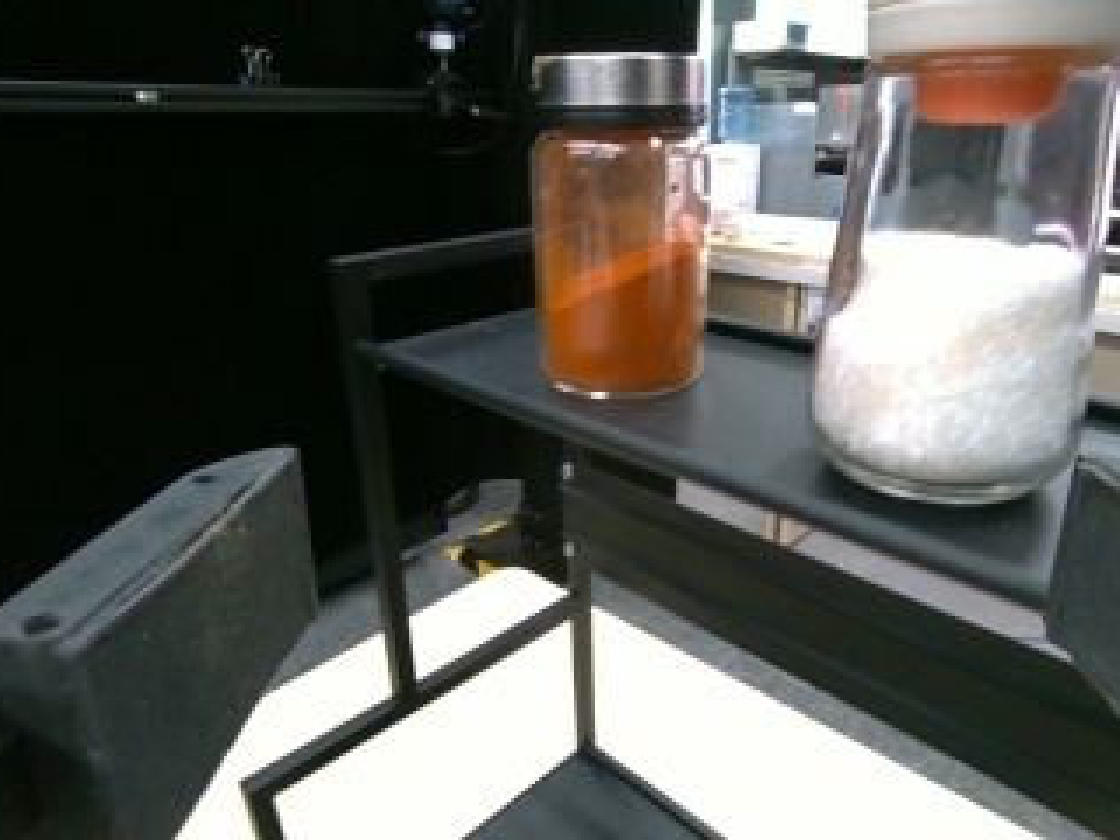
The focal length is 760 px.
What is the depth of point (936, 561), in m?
0.152
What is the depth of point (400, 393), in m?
1.576
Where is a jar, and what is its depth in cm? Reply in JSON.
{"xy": [617, 148], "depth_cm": 22.5}
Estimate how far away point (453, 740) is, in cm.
52.1
